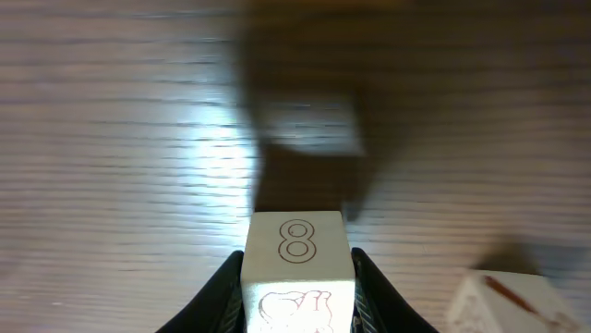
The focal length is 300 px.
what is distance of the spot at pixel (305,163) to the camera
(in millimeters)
94 mm
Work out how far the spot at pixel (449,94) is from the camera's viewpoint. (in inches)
3.2 in
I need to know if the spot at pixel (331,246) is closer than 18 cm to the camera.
yes
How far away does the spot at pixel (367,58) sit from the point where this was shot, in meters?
0.077 m
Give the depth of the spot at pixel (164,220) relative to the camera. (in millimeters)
108 mm
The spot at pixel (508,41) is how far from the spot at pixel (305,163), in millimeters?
62 mm
